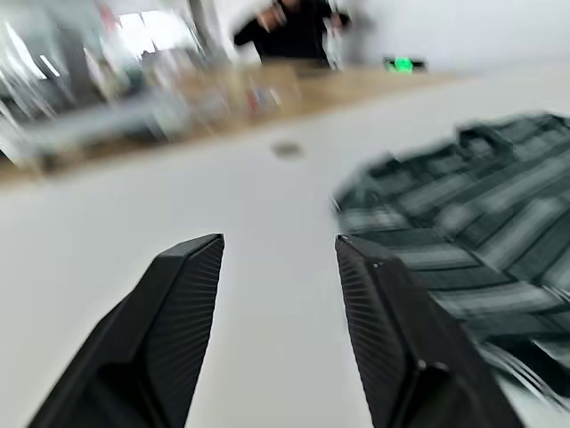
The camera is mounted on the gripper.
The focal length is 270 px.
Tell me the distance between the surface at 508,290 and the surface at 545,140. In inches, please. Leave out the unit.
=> 10.6
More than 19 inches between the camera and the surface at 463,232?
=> No
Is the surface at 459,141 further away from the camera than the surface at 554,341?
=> Yes
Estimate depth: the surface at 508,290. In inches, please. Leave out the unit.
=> 6.2
